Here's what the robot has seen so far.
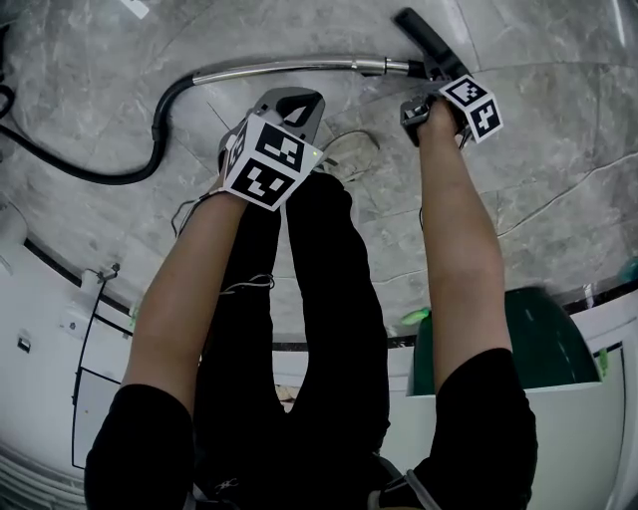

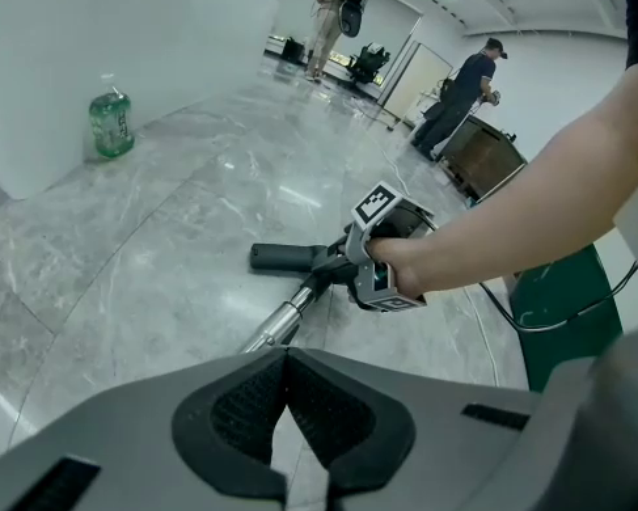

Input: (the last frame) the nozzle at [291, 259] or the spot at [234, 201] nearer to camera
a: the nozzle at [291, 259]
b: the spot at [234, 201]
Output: a
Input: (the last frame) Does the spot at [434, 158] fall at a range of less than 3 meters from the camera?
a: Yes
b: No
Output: a
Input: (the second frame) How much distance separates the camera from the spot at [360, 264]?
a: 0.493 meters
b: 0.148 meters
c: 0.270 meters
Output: c
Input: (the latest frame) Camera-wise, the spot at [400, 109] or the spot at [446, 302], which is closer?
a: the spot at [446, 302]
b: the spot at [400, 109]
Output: a
